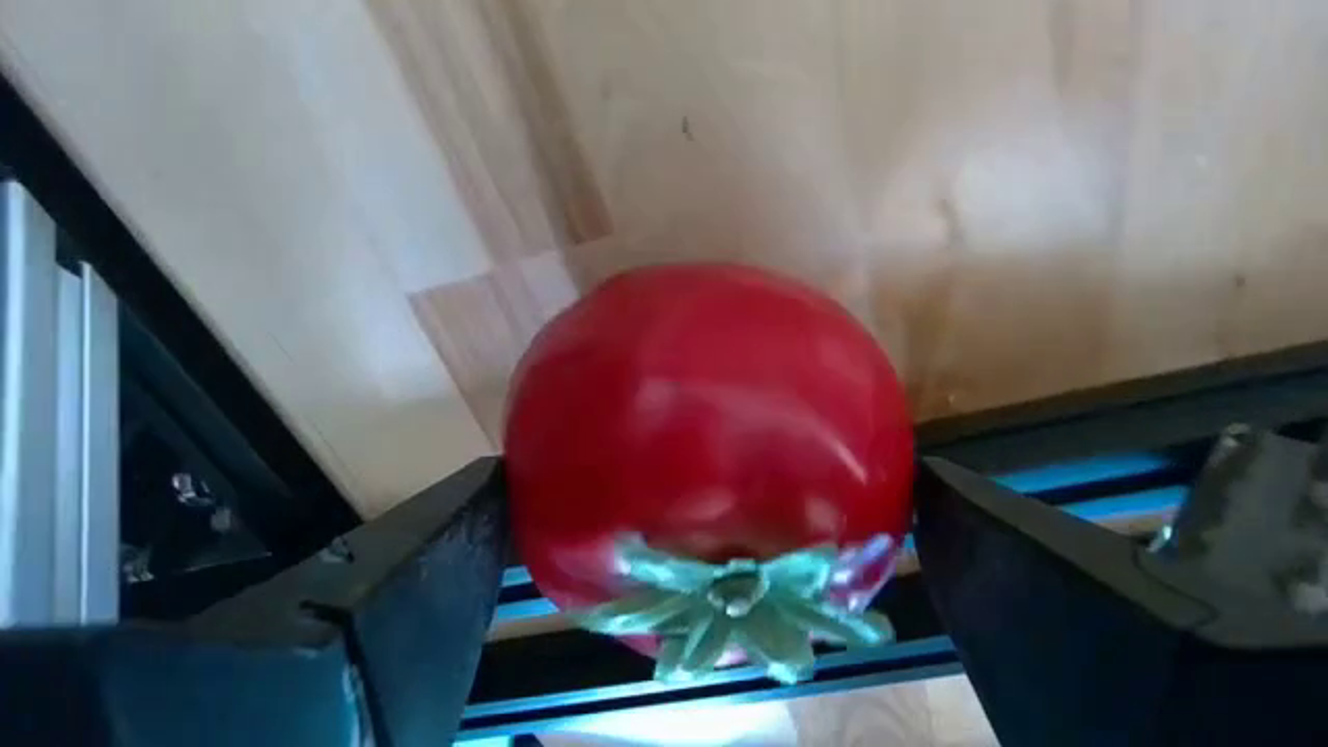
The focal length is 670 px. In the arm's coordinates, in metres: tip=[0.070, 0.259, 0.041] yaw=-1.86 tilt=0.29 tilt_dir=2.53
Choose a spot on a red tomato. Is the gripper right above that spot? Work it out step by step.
Red tomato: pixel (712, 434)
Spot straight below the gripper: (726, 487)
Error right in the image ≈ -0.003 m
Error up in the image ≈ 0.022 m
Image right, in the arm's axes = (cos(yaw), sin(yaw)) = (cos(-1.86), sin(-1.86)) = (-0.285, -0.958)
Image up, in the arm's axes = (-sin(yaw), cos(yaw)) = (0.958, -0.285)
Move = error right · image right + error up · image up = -0.003 · (-0.285, -0.958) + 0.022 · (0.958, -0.285) = (0.022, -0.003) m
Target = tip + move = (0.070, 0.259) + (0.022, -0.003) = (0.092, 0.256) m
Distance to move = √(0.022² + (-0.003)²) = 0.022 m
Lined up (within 0.02 m)? 0.022 ≥ 0.02, so no
